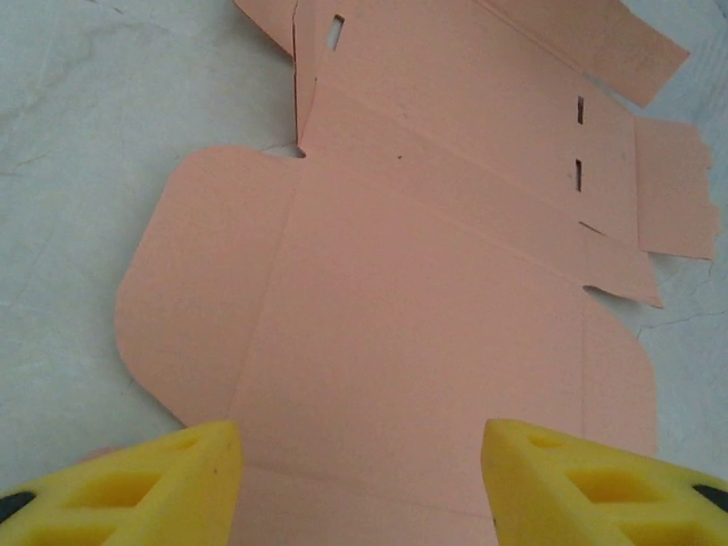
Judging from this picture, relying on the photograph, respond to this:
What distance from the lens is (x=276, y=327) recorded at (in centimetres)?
13.8

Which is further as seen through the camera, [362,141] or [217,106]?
[362,141]

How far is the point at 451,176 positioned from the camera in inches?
7.69

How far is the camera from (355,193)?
168mm

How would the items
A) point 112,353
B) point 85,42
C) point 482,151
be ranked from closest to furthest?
point 112,353, point 85,42, point 482,151

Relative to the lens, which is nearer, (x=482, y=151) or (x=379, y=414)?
(x=379, y=414)

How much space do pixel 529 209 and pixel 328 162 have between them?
0.10 metres

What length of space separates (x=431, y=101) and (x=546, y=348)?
121mm

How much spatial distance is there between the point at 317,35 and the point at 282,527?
181 mm

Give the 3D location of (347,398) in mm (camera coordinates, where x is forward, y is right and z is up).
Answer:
(141, -3, -39)

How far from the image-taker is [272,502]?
122 millimetres

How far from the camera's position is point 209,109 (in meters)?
0.15

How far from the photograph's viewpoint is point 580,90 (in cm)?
27.3

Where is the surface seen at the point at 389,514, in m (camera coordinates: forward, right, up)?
(0.136, 0.010, -0.074)

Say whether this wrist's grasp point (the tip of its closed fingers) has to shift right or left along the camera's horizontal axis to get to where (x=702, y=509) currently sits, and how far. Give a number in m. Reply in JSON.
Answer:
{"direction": "right", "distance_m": 0.044}

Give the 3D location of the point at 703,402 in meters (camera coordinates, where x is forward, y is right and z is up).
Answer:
(0.229, 0.179, -0.066)

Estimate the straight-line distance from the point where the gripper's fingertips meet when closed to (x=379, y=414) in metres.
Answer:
0.05

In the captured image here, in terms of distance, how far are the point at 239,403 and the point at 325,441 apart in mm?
29

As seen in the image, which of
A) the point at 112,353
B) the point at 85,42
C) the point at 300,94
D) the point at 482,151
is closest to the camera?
the point at 112,353

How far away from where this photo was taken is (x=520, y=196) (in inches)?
8.38

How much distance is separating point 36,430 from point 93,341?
0.91 inches

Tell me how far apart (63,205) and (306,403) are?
0.09 meters

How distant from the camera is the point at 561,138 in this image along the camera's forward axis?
245 millimetres

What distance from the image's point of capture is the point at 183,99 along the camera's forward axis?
5.83 inches

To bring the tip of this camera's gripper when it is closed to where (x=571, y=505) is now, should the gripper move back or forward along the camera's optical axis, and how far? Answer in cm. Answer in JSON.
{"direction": "back", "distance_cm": 3.4}

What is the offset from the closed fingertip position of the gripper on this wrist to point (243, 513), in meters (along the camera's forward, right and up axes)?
(0.025, -0.031, -0.028)

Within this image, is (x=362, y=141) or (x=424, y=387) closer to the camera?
(x=424, y=387)
